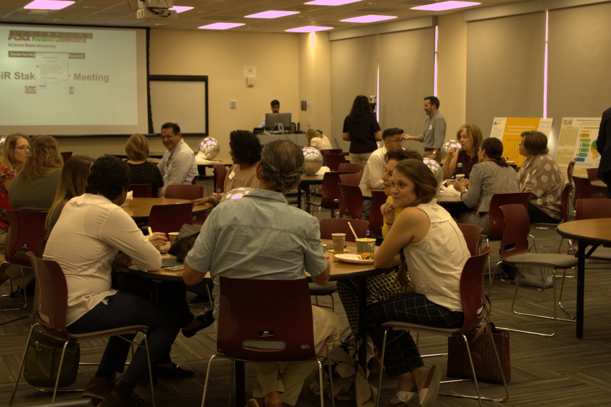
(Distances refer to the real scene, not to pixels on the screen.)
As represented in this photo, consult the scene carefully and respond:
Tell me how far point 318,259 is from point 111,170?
1084 mm

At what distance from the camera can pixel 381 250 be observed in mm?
2869

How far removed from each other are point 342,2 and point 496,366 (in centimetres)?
835

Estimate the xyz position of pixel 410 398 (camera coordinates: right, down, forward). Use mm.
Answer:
(508, 946, 3055)

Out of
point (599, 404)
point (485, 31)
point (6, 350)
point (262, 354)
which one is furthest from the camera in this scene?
point (485, 31)

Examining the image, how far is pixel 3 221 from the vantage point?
16.3 ft

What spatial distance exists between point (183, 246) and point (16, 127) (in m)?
11.6

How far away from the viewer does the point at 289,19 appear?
41.7 ft

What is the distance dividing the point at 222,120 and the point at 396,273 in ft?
40.5

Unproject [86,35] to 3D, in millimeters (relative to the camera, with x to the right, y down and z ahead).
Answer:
(-4633, -3557, 13289)

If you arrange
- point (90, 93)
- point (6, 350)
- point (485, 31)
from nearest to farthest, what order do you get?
point (6, 350), point (485, 31), point (90, 93)

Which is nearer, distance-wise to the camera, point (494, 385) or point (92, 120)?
point (494, 385)

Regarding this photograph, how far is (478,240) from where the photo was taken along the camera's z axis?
344 centimetres

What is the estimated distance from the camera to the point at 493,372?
337 centimetres

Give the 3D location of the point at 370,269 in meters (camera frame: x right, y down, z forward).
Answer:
(0.30, 0.30, 2.84)

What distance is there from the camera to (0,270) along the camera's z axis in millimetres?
4543

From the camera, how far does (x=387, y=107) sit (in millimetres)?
13422

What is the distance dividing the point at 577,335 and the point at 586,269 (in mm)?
2029

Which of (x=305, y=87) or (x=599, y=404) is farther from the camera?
(x=305, y=87)

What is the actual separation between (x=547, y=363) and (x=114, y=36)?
12.2 meters

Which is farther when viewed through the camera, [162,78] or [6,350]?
[162,78]

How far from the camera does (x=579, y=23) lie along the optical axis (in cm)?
952

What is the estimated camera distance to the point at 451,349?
3461 millimetres
